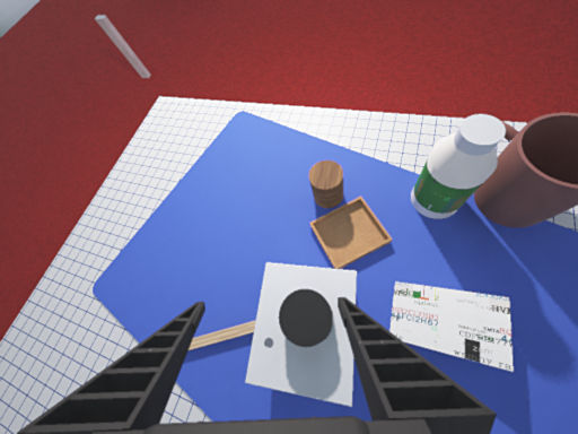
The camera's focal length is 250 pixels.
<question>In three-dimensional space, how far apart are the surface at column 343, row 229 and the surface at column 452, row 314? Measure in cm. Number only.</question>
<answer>13.1</answer>
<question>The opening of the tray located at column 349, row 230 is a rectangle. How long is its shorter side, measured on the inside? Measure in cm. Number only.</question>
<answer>5.8</answer>
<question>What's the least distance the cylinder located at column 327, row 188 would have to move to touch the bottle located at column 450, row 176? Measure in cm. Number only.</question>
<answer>7.9</answer>
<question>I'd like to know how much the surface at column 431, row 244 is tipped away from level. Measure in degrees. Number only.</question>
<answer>0</answer>
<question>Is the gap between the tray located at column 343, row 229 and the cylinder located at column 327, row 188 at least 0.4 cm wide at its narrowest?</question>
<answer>yep</answer>
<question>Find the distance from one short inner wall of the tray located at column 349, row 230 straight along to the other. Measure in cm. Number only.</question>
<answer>6.5</answer>
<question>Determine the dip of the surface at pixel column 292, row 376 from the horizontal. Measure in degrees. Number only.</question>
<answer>0</answer>
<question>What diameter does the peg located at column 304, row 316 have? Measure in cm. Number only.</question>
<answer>3.9</answer>
